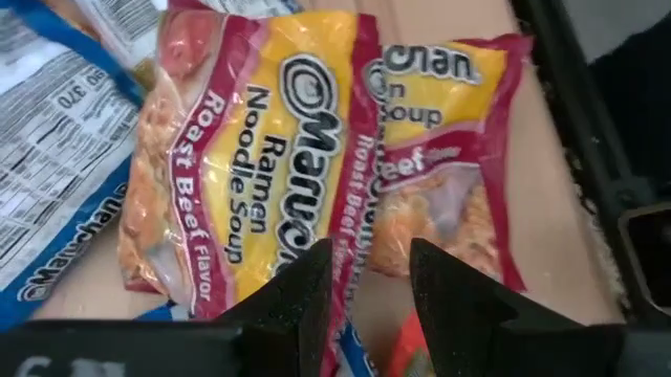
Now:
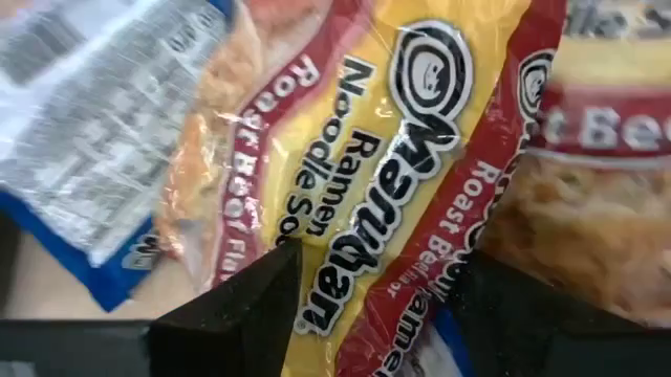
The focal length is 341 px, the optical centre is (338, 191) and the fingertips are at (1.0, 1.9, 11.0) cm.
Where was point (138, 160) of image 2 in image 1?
[30, 204]
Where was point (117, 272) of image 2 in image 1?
[8, 305]
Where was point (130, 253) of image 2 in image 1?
[25, 286]
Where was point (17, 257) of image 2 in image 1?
out of view
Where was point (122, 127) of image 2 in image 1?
[13, 177]
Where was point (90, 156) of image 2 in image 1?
out of view
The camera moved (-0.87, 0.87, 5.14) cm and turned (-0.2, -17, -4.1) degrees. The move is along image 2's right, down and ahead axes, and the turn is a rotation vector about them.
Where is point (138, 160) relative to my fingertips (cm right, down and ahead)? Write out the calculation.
Match in image 1: (30, 204)
Lens distortion: small
With the camera's turn undone = (30, 204) rotated by (0.2, 17, 4.1) degrees = (178, 186)
Parallax in x = 178 − 138 = 40 px
Pixels from centre = 178 − 338 = -160 px
Depth = (focal length × move right − pixels from centre × move ahead) ÷ parallax = (341 × (-0.87) − (-160) × 5.14) ÷ 40 = (-296.67 − (-822.4)) ÷ 40 = 525.73 ÷ 40 = 13.1 cm
Right of the camera = (x − centre x) × depth ÷ focal length = (138 − 338) × 13.1 ÷ 341 = -7.7 cm
Down from the camera = (y − centre y) × depth ÷ focal length = (160 − 191) × 13.1 ÷ 341 = -1.2 cm
From the fingertips = (right, down, depth) − fingertips = (-7.7, -1.2, 13.1) − (1.0, 1.9, 11.0) = (-8.7, -3.1, 2.1) cm
Would the fingertips close on that exact spot? no
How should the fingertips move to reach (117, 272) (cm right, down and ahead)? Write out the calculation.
Match in image 1: (8, 305)
Lens distortion: small
With the camera's turn undone = (8, 305) rotated by (0.2, 17, 4.1) degrees = (159, 266)
Parallax in x = 159 − 117 = 42 px
Pixels from centre = 159 − 338 = -179 px
Depth = (focal length × move right − pixels from centre × move ahead) ÷ parallax = (341 × (-0.87) − (-179) × 5.14) ÷ 42 = (-296.67 − (-920.06)) ÷ 42 = 623.39 ÷ 42 = 14.8 cm
Right of the camera = (x − centre x) × depth ÷ focal length = (117 − 338) × 14.8 ÷ 341 = -9.6 cm
Down from the camera = (y − centre y) × depth ÷ focal length = (272 − 191) × 14.8 ÷ 341 = 3.5 cm
From the fingertips = (right, down, depth) − fingertips = (-9.6, 3.5, 14.8) − (1.0, 1.9, 11.0) = (-10.6, 1.6, 3.8) cm
Would the fingertips close on that exact spot? no
